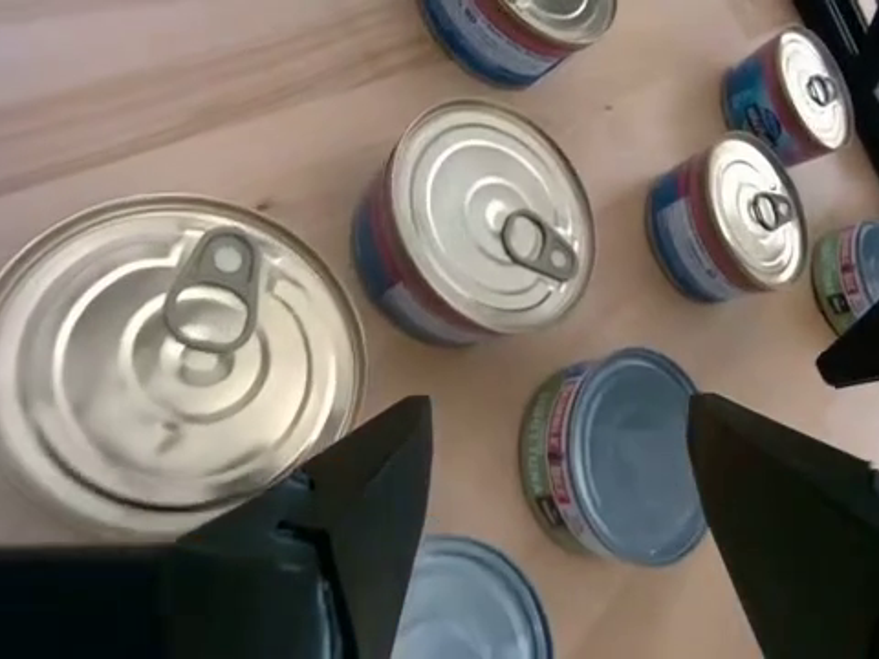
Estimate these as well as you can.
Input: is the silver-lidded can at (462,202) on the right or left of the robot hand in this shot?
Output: left
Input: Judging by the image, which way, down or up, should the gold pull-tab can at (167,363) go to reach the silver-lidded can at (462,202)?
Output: up
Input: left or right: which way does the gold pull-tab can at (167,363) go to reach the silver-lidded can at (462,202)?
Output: right
